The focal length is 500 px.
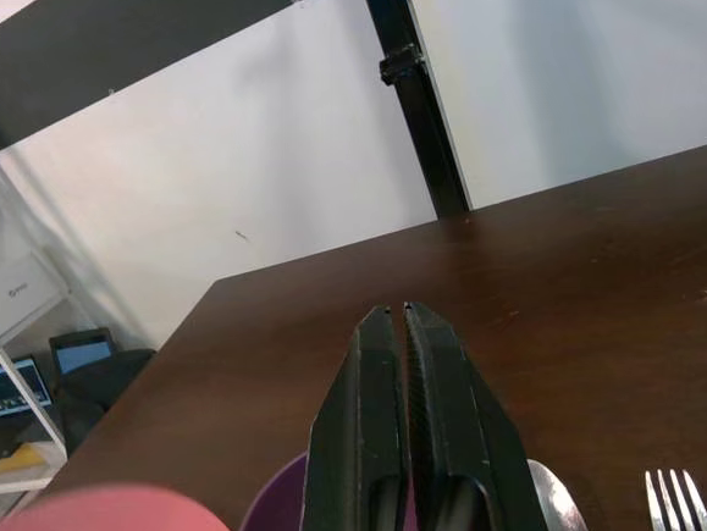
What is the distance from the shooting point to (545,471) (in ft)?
0.81

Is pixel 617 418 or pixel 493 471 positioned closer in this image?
pixel 493 471

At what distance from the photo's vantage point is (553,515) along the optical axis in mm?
226

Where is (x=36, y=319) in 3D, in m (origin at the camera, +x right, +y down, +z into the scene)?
(-0.784, 0.132, 1.202)

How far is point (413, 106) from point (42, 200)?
0.96 m

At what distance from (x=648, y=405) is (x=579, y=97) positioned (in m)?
0.68

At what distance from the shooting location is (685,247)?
390 mm

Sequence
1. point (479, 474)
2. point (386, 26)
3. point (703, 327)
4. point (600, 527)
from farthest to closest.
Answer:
1. point (386, 26)
2. point (703, 327)
3. point (600, 527)
4. point (479, 474)

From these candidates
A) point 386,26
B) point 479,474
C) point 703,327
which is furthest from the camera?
point 386,26

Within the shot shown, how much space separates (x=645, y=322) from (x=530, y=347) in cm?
7.5

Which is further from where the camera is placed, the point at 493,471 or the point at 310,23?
the point at 310,23

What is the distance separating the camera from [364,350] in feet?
0.28

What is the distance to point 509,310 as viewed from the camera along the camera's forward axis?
0.40 meters

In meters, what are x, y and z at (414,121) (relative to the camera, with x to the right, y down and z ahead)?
(0.086, -0.205, 0.700)

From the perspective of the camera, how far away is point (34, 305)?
121.2 centimetres

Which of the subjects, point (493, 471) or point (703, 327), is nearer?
point (493, 471)

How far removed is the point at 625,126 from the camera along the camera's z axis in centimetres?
82.7

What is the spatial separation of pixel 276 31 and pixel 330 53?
4.03 inches

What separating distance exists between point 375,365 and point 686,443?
246mm

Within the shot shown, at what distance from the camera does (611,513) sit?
23.4 centimetres

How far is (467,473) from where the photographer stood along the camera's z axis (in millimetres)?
65

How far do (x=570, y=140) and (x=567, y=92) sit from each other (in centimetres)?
8.5

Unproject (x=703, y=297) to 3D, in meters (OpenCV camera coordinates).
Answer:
(0.235, 0.021, 0.336)
